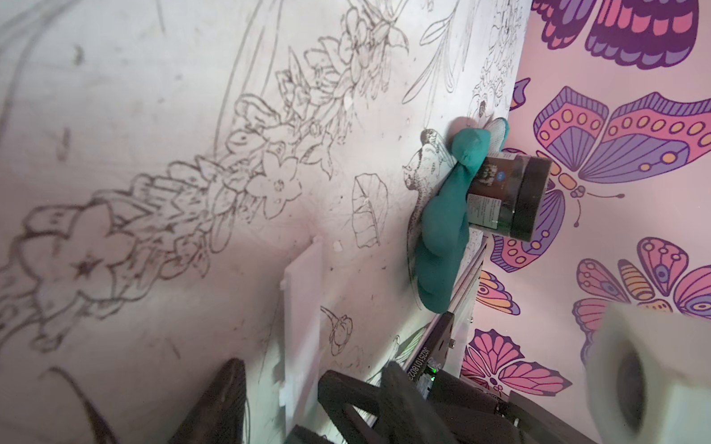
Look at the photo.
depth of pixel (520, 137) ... 0.466m.
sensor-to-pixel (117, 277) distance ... 0.057m.
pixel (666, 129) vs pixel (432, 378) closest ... Pixel (432, 378).
